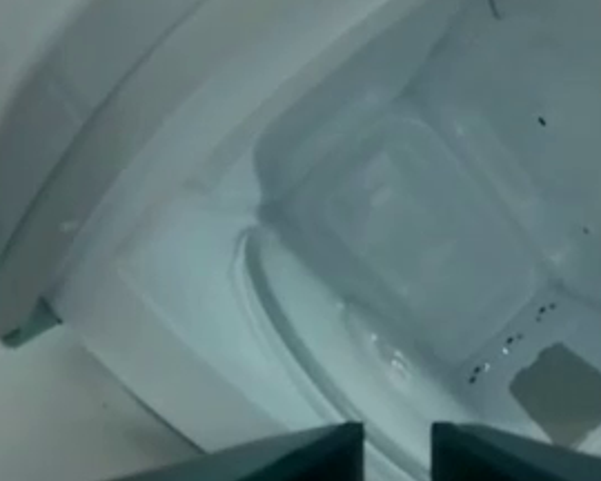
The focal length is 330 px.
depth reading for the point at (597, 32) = 3.4 inches
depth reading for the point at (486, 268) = 12.8 inches
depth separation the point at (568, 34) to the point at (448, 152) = 8.1 inches
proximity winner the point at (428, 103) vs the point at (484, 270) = the point at (428, 103)
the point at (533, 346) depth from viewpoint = 11.2 inches
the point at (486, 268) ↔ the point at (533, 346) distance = 4.0 inches
